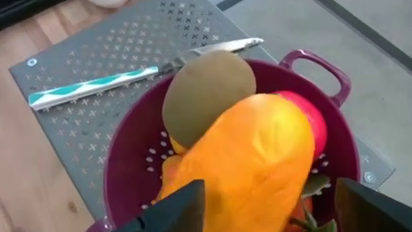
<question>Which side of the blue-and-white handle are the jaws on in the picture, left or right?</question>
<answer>right</answer>
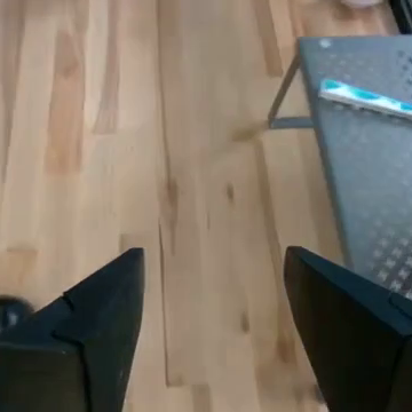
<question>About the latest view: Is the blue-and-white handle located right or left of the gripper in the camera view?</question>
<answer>right</answer>
